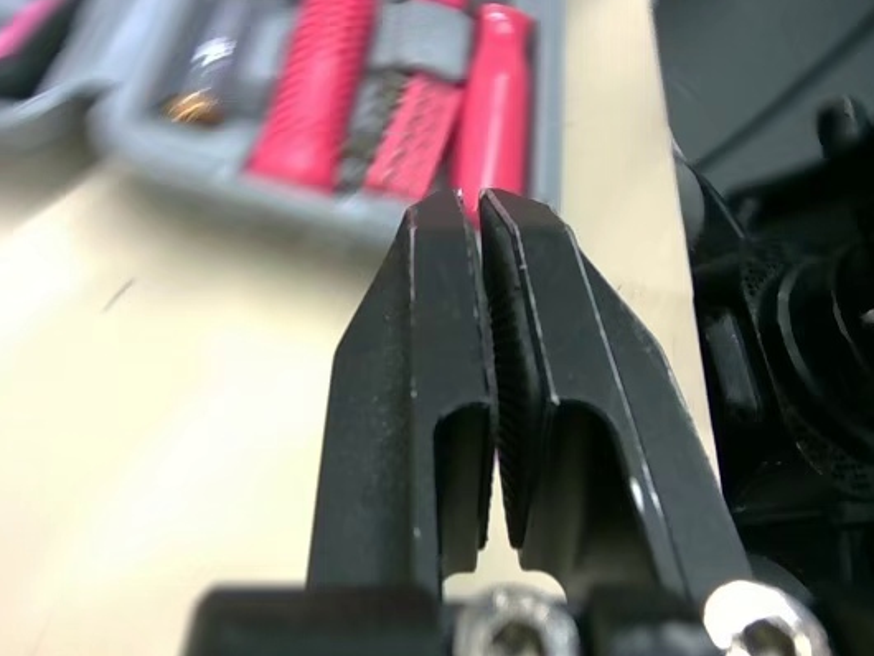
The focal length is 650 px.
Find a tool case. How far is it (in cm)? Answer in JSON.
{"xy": [249, 157], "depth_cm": 16.7}
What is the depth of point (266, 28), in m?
0.195
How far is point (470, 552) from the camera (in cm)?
6.6
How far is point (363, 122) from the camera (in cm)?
18.6
